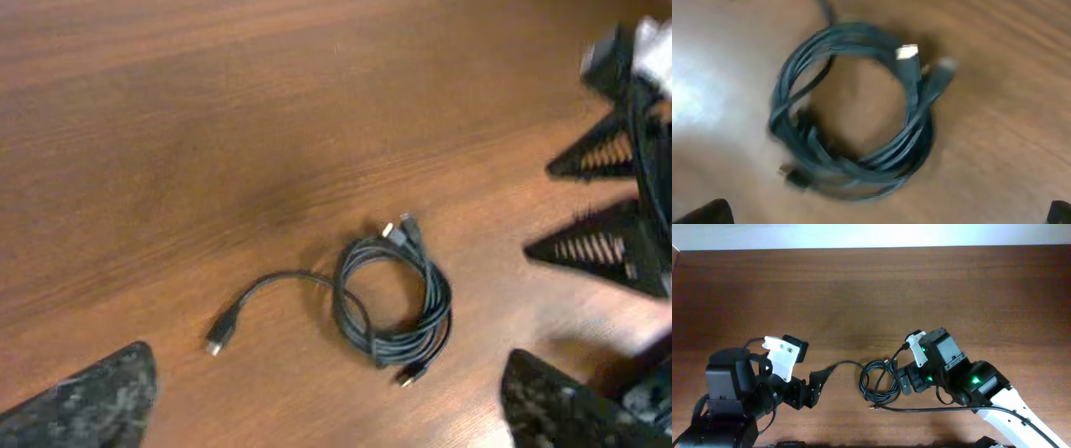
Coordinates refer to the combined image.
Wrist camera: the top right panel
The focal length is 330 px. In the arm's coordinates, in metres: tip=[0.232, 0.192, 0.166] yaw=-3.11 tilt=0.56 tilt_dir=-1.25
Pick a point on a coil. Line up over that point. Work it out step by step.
Coil: at (863, 183)
Spot straight below the gripper: (930, 162)
Error right in the picture ≈ -0.055 m
Error up in the picture ≈ -0.018 m
Picture right, in the arm's axes = (cos(yaw), sin(yaw)) = (cos(-3.11), sin(-3.11)) = (-1.000, -0.032)
Picture up, in the arm's axes = (-sin(yaw), cos(yaw)) = (0.032, -1.000)
Move = error right · picture right + error up · picture up = -0.055 · (-1.000, -0.032) + (-0.018) · (0.032, -1.000) = (0.054, 0.020) m
Goal = tip + move = (0.232, 0.192) + (0.054, 0.020) = (0.286, 0.212) m
Distance to move = √(0.054² + 0.020²) = 0.058 m
Lined up already (within 0.02 m)? 0.058 ≥ 0.02, so no
